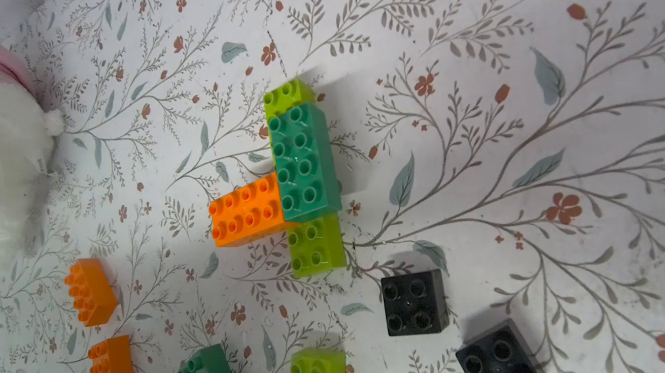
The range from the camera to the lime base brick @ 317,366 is 21cm.
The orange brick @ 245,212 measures 3cm across.
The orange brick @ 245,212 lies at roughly 22cm from the camera.
